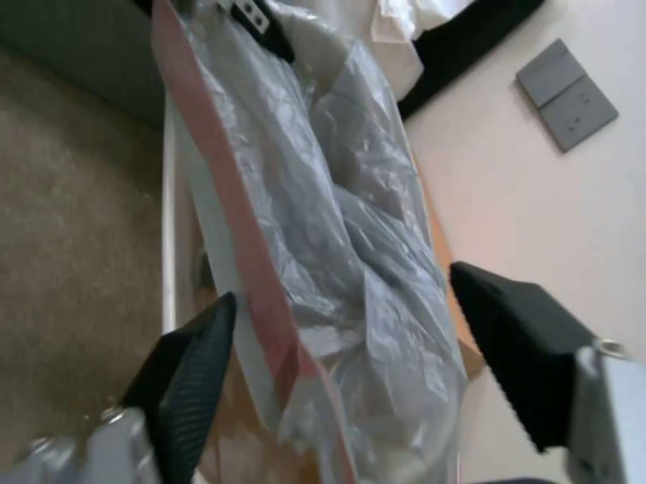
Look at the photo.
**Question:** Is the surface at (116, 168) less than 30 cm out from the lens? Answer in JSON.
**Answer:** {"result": false}

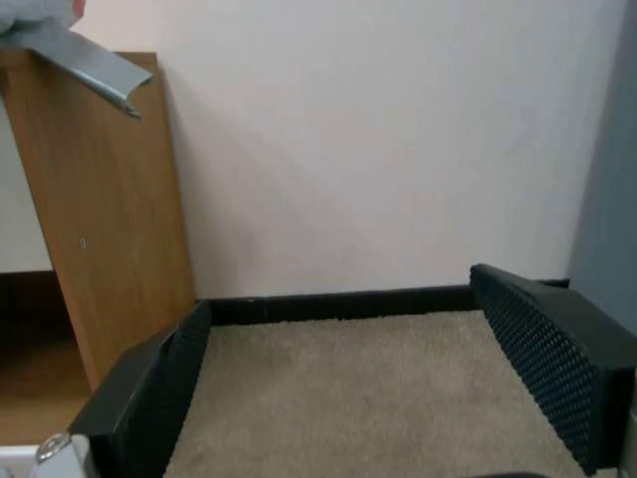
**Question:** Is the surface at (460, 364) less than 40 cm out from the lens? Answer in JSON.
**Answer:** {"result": false}

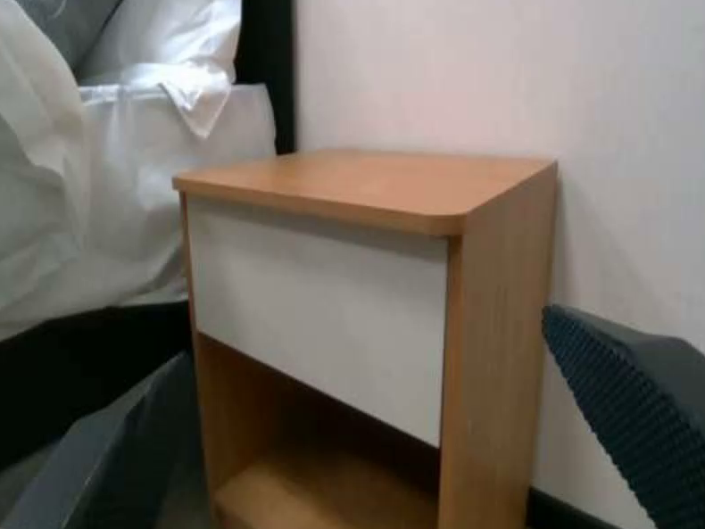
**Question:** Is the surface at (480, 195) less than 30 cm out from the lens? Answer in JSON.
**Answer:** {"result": false}

